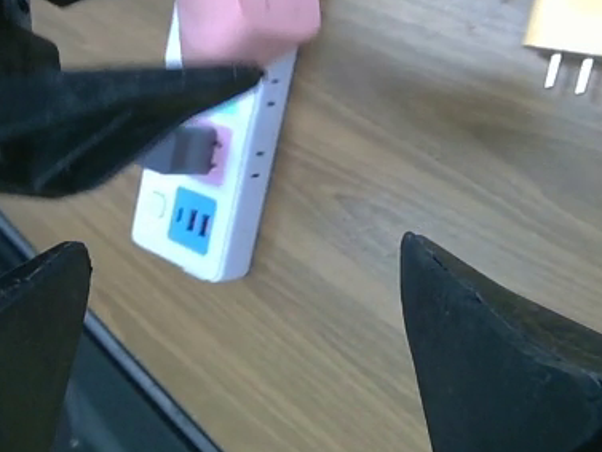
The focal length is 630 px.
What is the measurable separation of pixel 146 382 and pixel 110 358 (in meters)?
0.038

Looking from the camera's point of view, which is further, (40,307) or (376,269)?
(376,269)

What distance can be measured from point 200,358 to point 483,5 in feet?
0.892

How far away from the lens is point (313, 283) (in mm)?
364

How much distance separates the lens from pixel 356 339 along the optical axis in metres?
0.351

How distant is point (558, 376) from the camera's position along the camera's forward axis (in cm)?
7.2

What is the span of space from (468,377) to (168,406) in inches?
14.55

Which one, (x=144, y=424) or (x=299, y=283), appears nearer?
(x=299, y=283)

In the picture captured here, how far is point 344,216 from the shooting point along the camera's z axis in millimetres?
350

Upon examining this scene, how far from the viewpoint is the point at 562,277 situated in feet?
0.949

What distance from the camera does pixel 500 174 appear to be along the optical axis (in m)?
0.300

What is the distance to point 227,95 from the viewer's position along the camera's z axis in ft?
0.647

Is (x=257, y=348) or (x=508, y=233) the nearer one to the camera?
(x=508, y=233)

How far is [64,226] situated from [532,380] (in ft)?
1.525

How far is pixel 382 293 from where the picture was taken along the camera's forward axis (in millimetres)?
340

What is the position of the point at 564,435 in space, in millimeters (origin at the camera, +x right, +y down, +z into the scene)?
(28, 22, 70)

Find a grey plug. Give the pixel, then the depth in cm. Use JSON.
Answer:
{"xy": [186, 152], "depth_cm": 34.1}

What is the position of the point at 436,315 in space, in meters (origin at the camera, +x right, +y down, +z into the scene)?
(0.025, 0.016, 0.119)
